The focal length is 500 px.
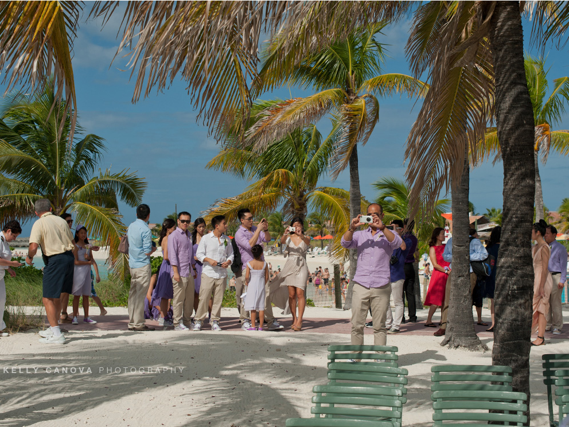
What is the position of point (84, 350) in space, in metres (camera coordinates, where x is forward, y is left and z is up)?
(7.02, 2.80, -1.91)

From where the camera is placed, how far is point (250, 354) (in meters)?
7.04

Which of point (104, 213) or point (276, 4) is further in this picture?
point (104, 213)

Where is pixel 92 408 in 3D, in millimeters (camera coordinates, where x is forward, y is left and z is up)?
(4805, 1834, -1868)

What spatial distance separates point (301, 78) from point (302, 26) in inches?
331

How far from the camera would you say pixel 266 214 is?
1639 centimetres

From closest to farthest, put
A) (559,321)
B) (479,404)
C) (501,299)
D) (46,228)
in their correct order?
(479,404), (501,299), (46,228), (559,321)

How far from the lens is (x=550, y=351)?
23.9 feet

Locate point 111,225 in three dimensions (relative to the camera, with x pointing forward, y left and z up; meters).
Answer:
(13.99, 4.82, -0.34)

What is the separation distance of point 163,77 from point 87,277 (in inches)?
238

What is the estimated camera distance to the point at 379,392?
3420 millimetres

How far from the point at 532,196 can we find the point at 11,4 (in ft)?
14.1

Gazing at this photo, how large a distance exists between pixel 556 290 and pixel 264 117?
312 inches

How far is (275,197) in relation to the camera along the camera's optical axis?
15705 millimetres

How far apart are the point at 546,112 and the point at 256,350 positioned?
14450 millimetres

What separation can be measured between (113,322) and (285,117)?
6.26m

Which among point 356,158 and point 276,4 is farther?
point 356,158

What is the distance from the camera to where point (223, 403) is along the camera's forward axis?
5035 millimetres

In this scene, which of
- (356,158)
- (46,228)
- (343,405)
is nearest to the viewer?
(343,405)

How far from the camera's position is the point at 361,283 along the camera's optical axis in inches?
241

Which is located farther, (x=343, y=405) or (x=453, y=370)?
(x=343, y=405)

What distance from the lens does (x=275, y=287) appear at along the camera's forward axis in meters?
9.57

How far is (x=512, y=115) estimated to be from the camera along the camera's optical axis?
430 cm
